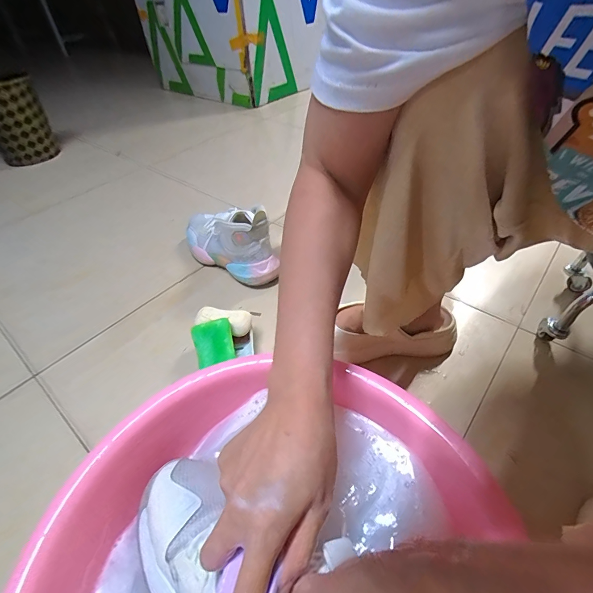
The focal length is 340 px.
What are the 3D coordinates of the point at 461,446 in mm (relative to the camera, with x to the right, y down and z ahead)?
(150, 137, 309)

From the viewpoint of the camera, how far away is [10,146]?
4.400 ft

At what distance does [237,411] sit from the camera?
15.67 inches

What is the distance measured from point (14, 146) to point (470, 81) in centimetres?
172.2

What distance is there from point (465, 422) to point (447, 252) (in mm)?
290

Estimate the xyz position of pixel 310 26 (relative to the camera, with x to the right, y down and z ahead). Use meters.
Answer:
(0.068, -1.341, 1.686)

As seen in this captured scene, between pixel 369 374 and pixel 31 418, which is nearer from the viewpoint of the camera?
pixel 369 374

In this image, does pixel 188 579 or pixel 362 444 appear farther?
pixel 362 444

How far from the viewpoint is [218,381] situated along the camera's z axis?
0.38 m

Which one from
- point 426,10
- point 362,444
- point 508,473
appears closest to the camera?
point 426,10

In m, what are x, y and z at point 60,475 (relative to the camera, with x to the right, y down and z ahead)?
(-0.335, 0.254, 0.482)

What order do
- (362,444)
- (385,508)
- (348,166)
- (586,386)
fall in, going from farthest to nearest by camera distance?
(586,386) → (362,444) → (385,508) → (348,166)

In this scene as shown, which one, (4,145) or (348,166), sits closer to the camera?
(348,166)

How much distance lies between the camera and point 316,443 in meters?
0.23

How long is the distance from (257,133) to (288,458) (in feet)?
5.22

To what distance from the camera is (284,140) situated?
174.2 cm

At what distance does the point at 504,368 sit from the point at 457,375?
0.255ft

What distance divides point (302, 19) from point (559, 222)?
184.4 cm

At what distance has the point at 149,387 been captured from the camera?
1.848ft

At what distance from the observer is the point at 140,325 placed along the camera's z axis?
2.191 ft

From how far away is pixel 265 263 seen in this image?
69.1cm

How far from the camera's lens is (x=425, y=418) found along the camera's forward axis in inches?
13.11

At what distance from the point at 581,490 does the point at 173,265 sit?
2.598 feet
